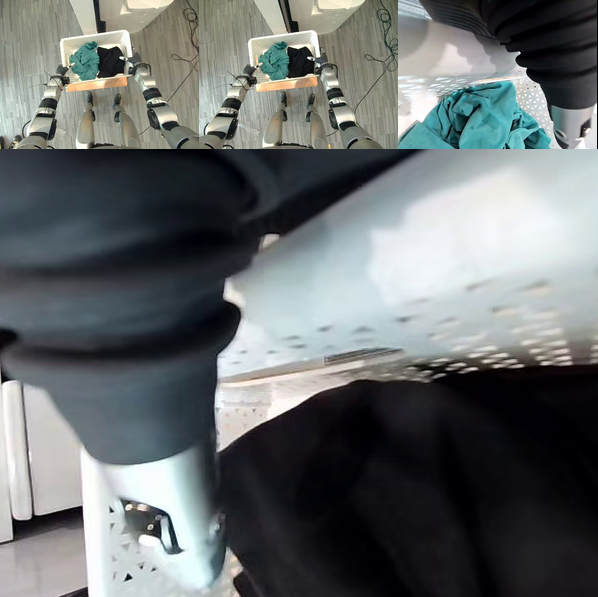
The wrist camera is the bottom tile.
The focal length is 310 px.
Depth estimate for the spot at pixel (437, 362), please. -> 9.4 centimeters
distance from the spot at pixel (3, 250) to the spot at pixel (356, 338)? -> 7.2 centimeters
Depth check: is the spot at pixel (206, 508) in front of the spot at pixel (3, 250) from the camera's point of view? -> no
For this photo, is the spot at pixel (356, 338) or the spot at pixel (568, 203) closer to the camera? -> the spot at pixel (568, 203)
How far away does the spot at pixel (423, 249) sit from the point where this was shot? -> 5.1 centimeters
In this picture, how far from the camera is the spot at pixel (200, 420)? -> 6.1 centimeters
